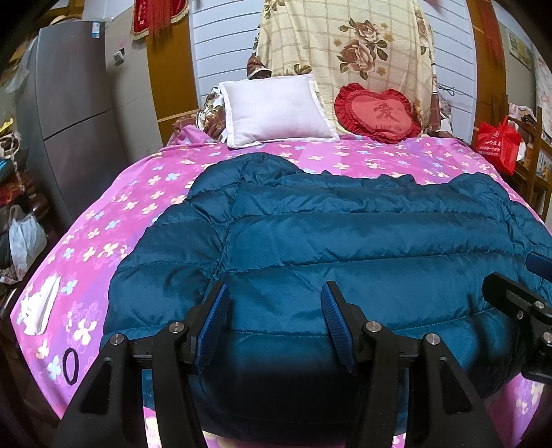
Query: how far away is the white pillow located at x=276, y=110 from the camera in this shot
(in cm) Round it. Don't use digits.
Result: Sixty-nine centimetres
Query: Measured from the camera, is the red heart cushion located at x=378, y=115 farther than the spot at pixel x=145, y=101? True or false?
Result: False
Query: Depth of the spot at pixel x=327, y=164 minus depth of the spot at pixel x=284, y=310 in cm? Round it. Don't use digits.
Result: Thirty-nine centimetres
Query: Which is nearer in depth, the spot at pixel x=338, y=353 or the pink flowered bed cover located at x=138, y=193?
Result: The spot at pixel x=338, y=353
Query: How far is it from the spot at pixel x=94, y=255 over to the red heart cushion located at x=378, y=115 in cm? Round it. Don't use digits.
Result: One hundred thirteen centimetres
